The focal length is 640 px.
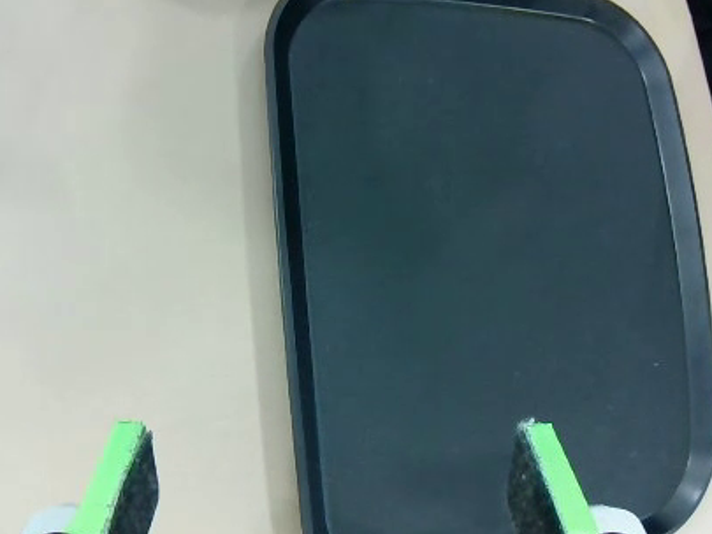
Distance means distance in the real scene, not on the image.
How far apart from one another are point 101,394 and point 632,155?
1.096 feet

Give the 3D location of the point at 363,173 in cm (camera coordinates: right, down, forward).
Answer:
(0.4, -4.8, 31.9)

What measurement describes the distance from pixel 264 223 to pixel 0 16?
0.183m

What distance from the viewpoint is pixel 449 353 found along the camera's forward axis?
31.9cm

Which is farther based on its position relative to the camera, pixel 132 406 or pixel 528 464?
pixel 132 406

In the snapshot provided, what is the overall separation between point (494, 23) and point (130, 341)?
27.1 cm

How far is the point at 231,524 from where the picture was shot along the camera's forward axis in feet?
0.922

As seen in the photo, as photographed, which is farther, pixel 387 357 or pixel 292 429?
pixel 387 357

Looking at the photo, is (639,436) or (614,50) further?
(614,50)

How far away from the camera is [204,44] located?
30.8 cm

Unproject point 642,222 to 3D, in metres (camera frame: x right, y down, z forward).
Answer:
(0.178, -0.027, 0.366)

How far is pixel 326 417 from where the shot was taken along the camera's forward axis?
29.8 cm

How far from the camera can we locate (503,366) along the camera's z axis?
0.327 metres

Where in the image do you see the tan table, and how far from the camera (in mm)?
(32,176), 277 mm

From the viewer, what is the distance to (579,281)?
347 mm

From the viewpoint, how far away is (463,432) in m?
0.315

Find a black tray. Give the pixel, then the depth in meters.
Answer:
(487, 266), 0.332 meters

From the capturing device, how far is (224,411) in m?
0.288

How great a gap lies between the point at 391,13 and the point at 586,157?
143mm
